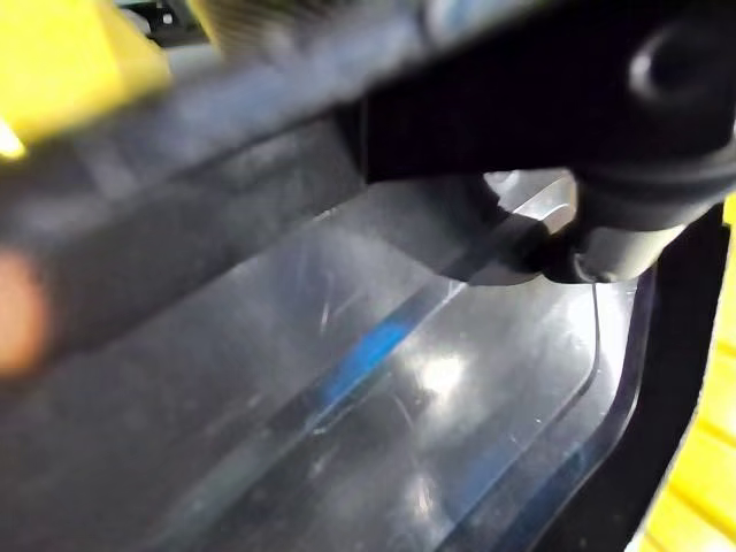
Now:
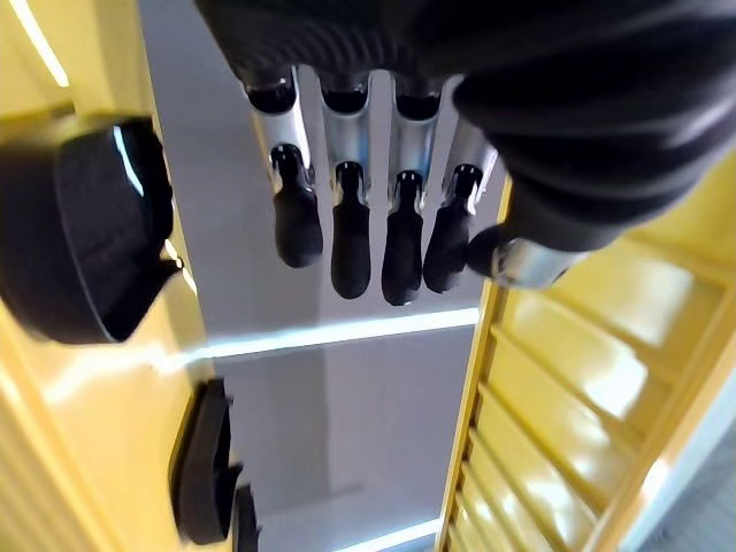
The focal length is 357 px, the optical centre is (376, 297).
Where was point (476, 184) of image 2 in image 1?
moved
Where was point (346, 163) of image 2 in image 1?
moved
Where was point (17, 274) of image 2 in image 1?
moved
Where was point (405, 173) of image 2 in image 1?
moved
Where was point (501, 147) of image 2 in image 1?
on the gripper
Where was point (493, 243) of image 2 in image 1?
on the gripper
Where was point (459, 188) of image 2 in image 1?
moved
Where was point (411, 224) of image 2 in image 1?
moved
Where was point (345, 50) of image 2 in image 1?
on the gripper
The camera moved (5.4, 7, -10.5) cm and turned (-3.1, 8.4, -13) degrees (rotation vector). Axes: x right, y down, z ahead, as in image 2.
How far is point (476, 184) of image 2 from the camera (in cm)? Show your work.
Match in image 1: it moved, so can't triangulate
Estimated depth: about 13.1 cm
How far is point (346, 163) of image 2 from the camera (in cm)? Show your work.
Match in image 1: it moved, so can't triangulate
Estimated depth: about 13.1 cm
